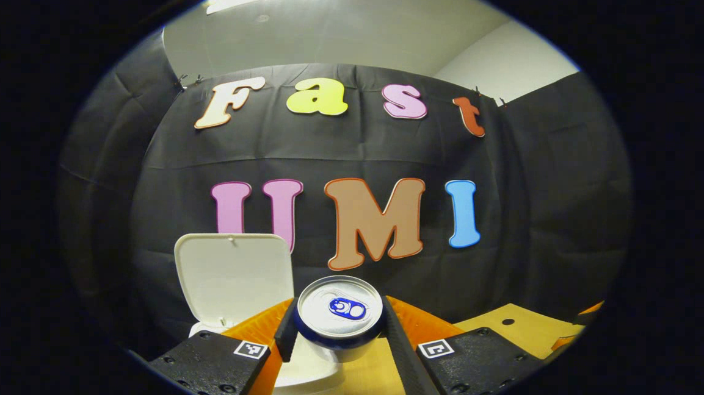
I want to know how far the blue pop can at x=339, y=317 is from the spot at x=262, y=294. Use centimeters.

20 centimeters

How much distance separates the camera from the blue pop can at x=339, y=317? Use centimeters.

10 centimeters

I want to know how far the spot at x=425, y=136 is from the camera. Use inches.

24 inches

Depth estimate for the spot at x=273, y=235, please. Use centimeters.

26 centimeters

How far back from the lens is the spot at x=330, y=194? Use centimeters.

51 centimeters

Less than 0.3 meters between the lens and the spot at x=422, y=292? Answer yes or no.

no

